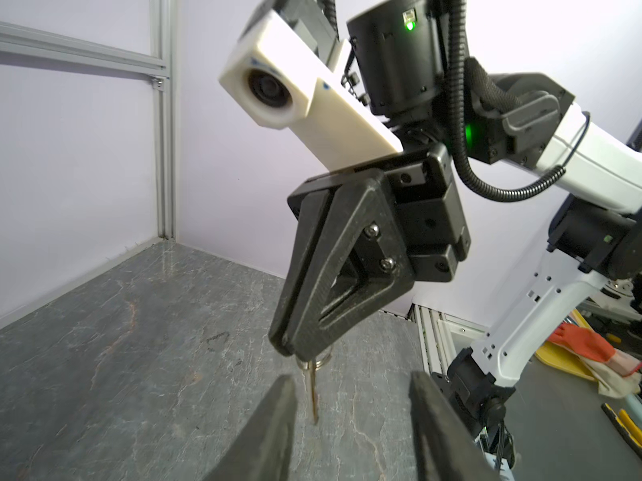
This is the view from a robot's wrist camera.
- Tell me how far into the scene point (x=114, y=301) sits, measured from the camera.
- 22.0 inches
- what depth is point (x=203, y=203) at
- 30.1 inches
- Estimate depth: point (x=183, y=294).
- 24.0 inches
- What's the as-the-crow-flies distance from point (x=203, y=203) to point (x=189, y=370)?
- 16.9 inches
